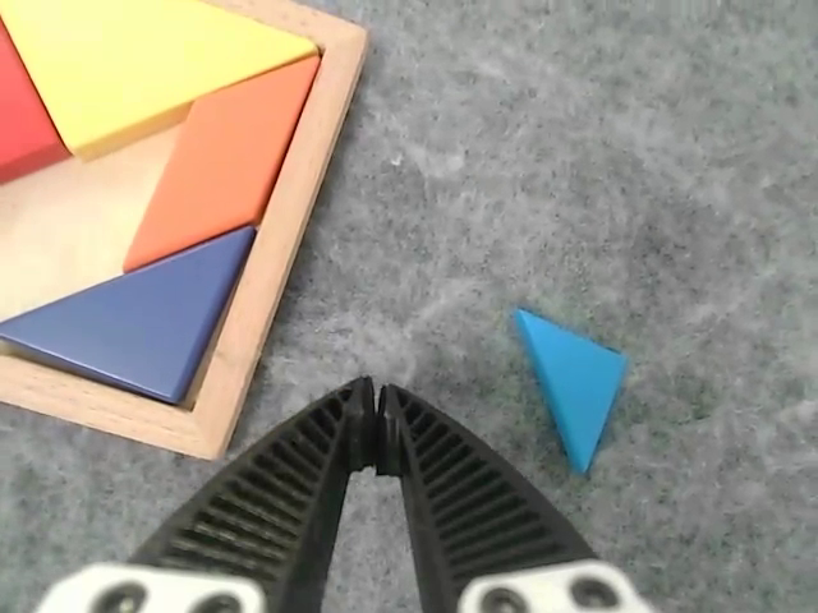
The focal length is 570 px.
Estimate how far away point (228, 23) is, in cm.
15.2
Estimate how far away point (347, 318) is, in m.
0.158
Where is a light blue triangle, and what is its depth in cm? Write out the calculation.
Pixel: (575, 378)
Edges: (544, 393), (627, 360)
Size in the image = √((627 − 544)² + (393 − 360)²) = 89 px
Real size ≈ 2.5 cm
Depth = focal length × real size ÷ size in the image = 570 × 2.5 ÷ 89 = 16.0 cm
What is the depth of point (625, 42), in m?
0.180
